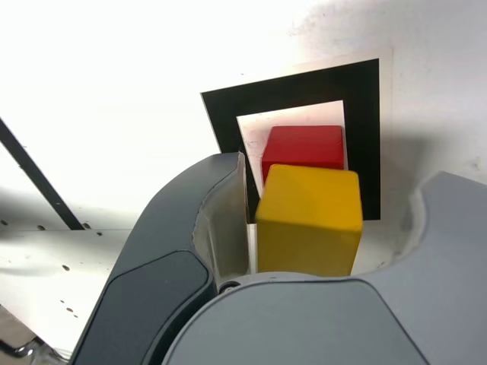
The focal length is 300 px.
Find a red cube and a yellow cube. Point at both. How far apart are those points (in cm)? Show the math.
Red cube: pixel (302, 144), depth ~ 15.6 cm
Yellow cube: pixel (310, 221), depth ~ 11.4 cm
Gap across the image ~ 3.5 cm
Depth gap = 15.6 - 11.4 = 4.2 cm
Total distance = sqrt(gap across the image**2 + depth gap**2) = sqrt(3.5**2 + 4.2**2) = 5.5 cm
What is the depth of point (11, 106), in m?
0.219
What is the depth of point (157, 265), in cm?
7.2
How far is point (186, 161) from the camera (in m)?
0.210
